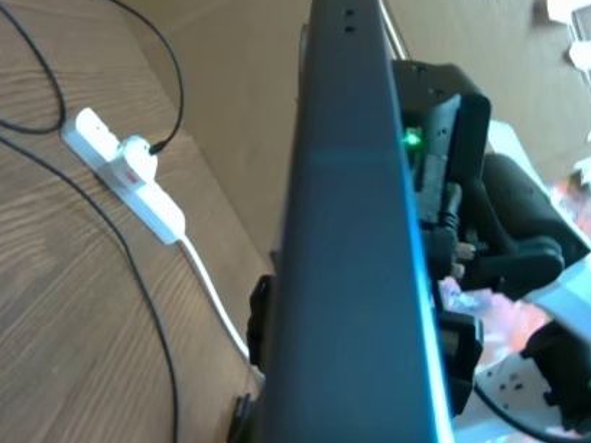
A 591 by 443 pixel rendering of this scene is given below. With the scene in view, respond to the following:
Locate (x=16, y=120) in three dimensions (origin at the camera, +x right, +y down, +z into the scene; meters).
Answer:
(-0.284, -0.103, 0.486)

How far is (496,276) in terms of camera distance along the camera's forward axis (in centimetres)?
26.0

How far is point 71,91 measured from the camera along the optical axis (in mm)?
605

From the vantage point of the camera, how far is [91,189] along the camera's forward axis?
1.821 feet

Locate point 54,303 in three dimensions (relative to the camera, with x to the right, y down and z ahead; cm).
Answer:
(-21.5, 7.4, 42.7)

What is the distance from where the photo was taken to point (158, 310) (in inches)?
22.51

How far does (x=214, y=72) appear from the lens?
91.9 cm

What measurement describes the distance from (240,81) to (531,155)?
605 mm

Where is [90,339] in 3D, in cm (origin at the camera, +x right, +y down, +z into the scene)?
(-19.2, 11.1, 44.8)

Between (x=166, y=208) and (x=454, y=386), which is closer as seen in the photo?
(x=454, y=386)

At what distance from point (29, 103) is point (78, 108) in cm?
9.1

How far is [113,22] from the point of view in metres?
0.83

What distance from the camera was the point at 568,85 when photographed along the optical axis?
0.89 m

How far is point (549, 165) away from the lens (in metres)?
0.94

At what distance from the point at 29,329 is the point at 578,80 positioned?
38.83 inches

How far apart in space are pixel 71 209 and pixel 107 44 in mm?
392

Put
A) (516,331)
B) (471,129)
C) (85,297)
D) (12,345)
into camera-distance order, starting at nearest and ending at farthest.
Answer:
(471,129) < (12,345) < (85,297) < (516,331)

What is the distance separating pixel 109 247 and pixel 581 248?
1.516ft

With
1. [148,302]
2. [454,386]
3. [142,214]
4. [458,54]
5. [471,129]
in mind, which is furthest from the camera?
[458,54]

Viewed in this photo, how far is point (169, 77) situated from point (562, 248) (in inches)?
32.42

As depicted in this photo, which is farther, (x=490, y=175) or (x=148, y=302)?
(x=148, y=302)

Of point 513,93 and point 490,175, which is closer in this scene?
point 490,175

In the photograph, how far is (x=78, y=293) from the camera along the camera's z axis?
0.46m
